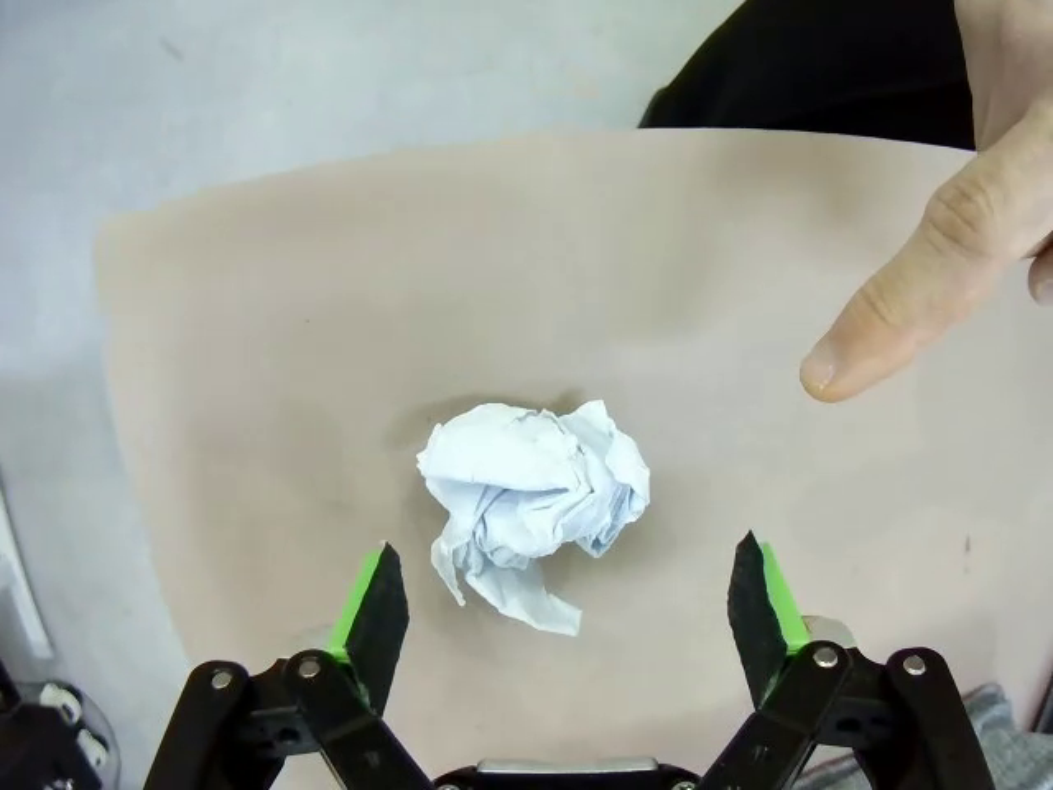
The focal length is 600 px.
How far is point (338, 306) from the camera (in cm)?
16.2
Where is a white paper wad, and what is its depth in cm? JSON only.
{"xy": [533, 494], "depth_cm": 13.7}
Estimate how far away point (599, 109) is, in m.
1.00
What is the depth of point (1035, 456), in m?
0.21
